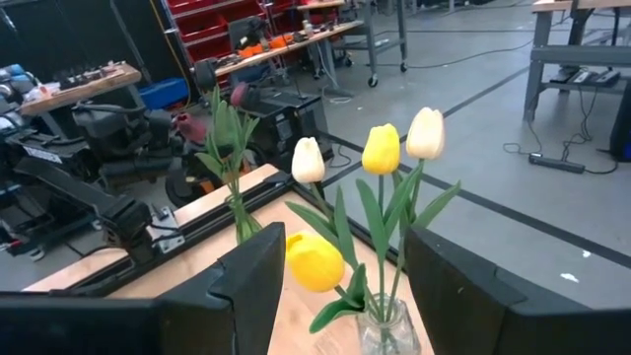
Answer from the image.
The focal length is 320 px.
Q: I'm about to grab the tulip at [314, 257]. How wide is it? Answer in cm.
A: 3.3 cm.
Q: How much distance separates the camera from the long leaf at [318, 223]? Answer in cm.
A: 32.8 cm.
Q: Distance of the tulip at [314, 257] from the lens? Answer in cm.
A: 19.6 cm.
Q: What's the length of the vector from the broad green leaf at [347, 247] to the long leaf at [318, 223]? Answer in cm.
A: 3.9 cm.
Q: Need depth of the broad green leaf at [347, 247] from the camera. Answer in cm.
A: 33.1 cm.
